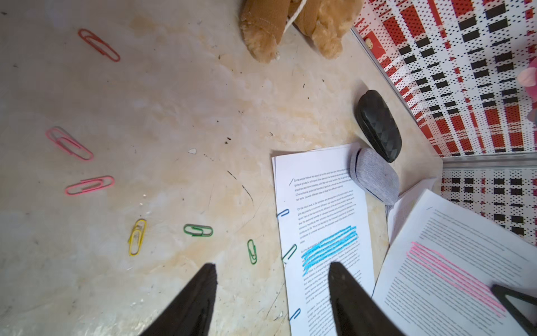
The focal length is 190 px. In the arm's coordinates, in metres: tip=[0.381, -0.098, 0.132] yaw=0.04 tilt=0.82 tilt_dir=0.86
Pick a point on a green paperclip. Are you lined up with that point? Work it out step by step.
Green paperclip: at (194, 228)
Spot straight below the gripper: (202, 228)
Error right in the picture ≈ -0.007 m
Error up in the picture ≈ 0.001 m
Picture right, in the arm's axes = (cos(yaw), sin(yaw)) = (cos(0.04), sin(0.04)) = (0.999, 0.040)
Picture up, in the arm's axes = (-sin(yaw), cos(yaw)) = (-0.040, 0.999)
Move = error right * picture right + error up * picture up = -0.007 * (0.999, 0.040) + 0.001 * (-0.040, 0.999) = (-0.007, 0.001) m
Target = tip + move = (0.381, -0.098) + (-0.007, 0.001) = (0.374, -0.097) m
Length of the move = sqrt((-0.007)^2 + 0.001^2) = 0.007 m
Lined up (within 0.02 m)? 0.007 < 0.02, so yes
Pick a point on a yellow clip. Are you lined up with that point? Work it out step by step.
Yellow clip: at (138, 228)
Spot straight below the gripper: (202, 228)
Error right in the picture ≈ -0.053 m
Error up in the picture ≈ 0.007 m
Picture right, in the arm's axes = (cos(yaw), sin(yaw)) = (cos(0.04), sin(0.04)) = (0.999, 0.040)
Picture up, in the arm's axes = (-sin(yaw), cos(yaw)) = (-0.040, 0.999)
Move = error right * picture right + error up * picture up = -0.053 * (0.999, 0.040) + 0.007 * (-0.040, 0.999) = (-0.053, 0.005) m
Target = tip + move = (0.381, -0.098) + (-0.053, 0.005) = (0.328, -0.093) m
Length of the move = sqrt((-0.053)^2 + 0.005^2) = 0.053 m
Lined up (within 0.02 m)? 0.053 >= 0.02, so no
